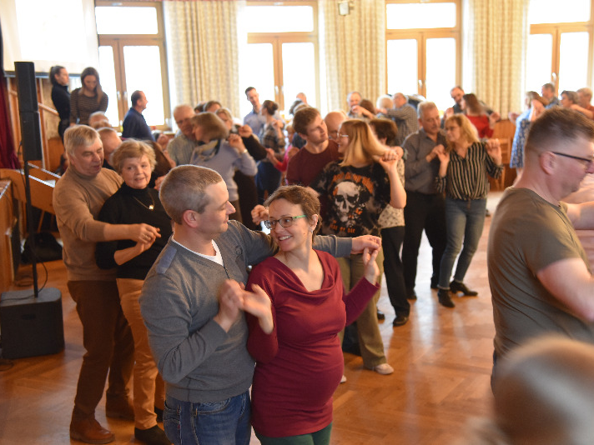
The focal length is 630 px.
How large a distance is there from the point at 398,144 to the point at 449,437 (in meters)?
4.45

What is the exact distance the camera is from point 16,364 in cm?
427

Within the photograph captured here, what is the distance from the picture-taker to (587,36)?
12386 mm

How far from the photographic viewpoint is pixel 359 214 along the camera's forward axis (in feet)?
12.3

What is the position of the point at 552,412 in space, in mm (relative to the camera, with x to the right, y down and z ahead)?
(319, 236, 773)

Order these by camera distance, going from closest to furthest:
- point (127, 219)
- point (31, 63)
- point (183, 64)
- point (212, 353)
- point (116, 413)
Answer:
1. point (212, 353)
2. point (127, 219)
3. point (116, 413)
4. point (31, 63)
5. point (183, 64)

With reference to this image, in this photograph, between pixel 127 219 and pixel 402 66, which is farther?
pixel 402 66

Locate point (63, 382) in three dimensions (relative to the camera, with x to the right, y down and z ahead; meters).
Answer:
(-1.46, 1.00, 3.94)

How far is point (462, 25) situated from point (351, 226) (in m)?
9.57

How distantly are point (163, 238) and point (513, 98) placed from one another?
415 inches

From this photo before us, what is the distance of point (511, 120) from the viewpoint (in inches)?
441

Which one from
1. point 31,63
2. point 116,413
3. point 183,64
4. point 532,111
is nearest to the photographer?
point 116,413

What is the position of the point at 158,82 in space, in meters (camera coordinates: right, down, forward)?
(-2.47, -2.50, 11.18)

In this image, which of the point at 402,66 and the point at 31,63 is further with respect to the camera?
the point at 402,66

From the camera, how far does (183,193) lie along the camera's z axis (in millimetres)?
1819

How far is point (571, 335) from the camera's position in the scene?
1687 mm

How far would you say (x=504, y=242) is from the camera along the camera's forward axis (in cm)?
171

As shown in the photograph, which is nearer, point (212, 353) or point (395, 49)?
point (212, 353)

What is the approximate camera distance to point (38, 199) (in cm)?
659

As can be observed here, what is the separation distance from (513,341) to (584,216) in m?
0.57

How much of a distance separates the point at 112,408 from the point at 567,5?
39.7 ft

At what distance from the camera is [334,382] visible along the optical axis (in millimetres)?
2053

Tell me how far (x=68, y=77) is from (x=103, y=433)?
7222 mm
